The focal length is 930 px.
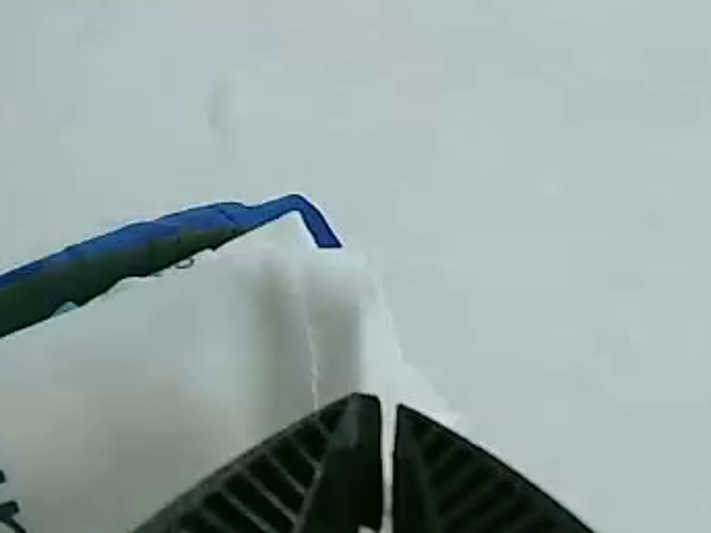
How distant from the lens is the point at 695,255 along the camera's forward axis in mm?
269

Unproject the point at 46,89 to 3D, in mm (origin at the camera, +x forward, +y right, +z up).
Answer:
(282, -89, 51)

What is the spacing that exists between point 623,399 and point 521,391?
28mm

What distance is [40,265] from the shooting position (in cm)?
22.9

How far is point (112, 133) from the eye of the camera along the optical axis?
0.28 m

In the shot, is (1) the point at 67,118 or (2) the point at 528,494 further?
(1) the point at 67,118

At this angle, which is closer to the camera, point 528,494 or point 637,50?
point 528,494

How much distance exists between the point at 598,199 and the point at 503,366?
62 mm

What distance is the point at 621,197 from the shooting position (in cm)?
27.6

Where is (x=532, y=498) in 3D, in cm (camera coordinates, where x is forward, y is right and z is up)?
(10.8, 2.1, -2.8)

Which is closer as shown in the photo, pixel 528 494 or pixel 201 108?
pixel 528 494

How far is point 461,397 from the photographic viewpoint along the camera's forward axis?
0.815 feet

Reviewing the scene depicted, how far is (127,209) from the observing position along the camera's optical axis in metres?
0.27

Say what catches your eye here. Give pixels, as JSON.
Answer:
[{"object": "white shirt", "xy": [143, 420]}]

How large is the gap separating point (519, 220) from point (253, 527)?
0.595ft

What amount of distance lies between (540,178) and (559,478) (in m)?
0.09

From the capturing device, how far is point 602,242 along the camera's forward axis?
0.27 metres

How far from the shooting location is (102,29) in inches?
11.49
